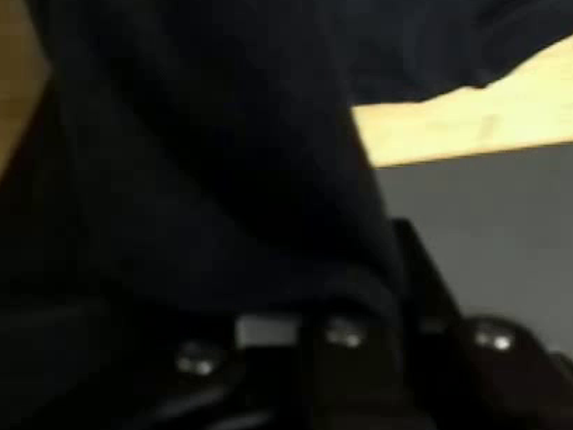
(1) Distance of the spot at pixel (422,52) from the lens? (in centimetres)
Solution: 40
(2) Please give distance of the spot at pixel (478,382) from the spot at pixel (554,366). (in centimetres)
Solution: 1
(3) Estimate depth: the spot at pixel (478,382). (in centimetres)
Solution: 12
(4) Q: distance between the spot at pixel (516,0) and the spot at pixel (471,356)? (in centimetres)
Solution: 31
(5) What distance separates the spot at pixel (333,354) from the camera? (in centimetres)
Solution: 12
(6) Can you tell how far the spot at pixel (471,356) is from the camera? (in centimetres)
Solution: 13
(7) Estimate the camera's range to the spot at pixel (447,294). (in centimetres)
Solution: 14
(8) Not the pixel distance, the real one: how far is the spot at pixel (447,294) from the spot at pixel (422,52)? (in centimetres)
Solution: 26
